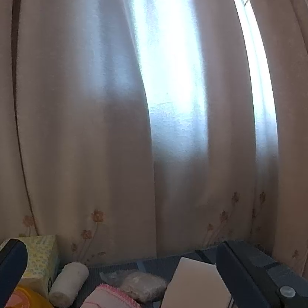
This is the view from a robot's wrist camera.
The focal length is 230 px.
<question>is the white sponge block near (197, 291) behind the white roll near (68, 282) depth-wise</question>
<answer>No.</answer>
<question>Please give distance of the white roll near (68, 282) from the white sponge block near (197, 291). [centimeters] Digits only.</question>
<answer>16.8</answer>
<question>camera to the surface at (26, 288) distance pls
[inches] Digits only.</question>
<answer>7.1</answer>
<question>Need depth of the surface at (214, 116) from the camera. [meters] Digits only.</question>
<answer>0.349</answer>
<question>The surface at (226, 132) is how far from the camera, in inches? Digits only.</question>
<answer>13.8</answer>
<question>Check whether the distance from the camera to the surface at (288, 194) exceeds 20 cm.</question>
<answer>Yes.</answer>
